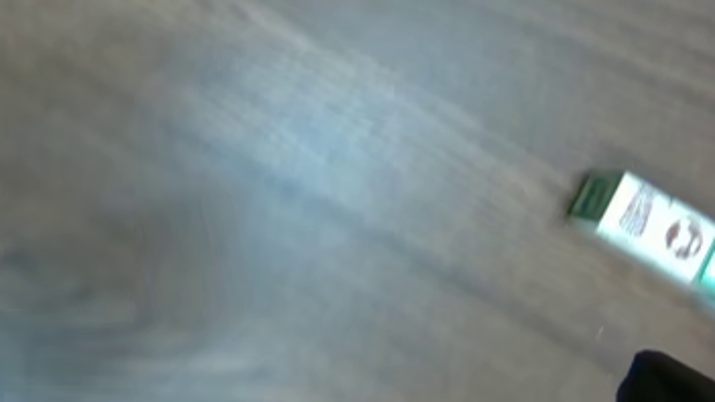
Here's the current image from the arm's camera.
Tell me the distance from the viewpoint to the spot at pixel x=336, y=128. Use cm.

33.4 cm, roughly.

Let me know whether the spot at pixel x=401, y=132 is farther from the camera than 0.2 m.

Yep

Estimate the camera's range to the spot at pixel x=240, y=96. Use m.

About 0.319 m.

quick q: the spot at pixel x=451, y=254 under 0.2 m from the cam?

Nope

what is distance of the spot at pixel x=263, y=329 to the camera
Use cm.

It's about 33.0 cm away.

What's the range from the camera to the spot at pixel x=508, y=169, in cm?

36.2 cm.

